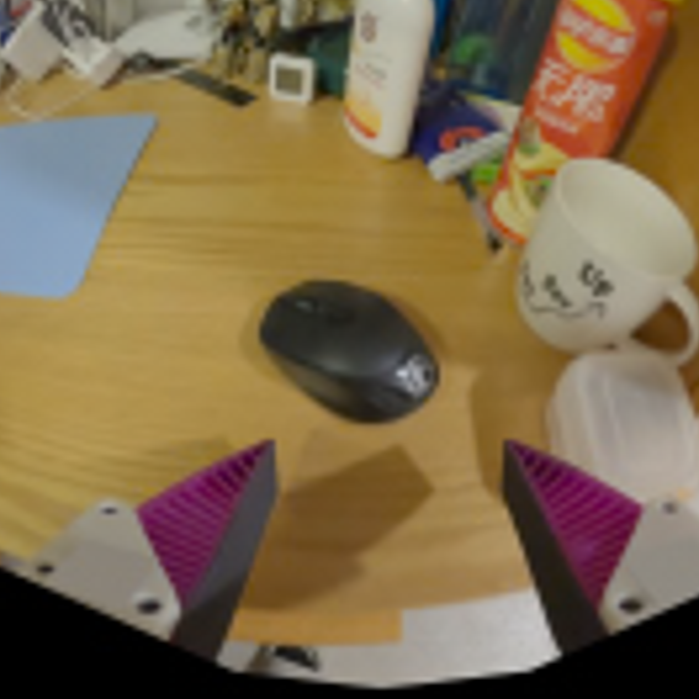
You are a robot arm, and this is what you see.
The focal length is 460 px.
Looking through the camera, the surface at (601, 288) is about 21 centimeters away.
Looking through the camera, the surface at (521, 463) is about 14 centimeters away.
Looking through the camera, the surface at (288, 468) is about 22 centimeters away.
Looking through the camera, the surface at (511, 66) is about 36 centimeters away.
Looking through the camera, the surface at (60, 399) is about 23 centimeters away.
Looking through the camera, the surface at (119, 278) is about 27 centimeters away.
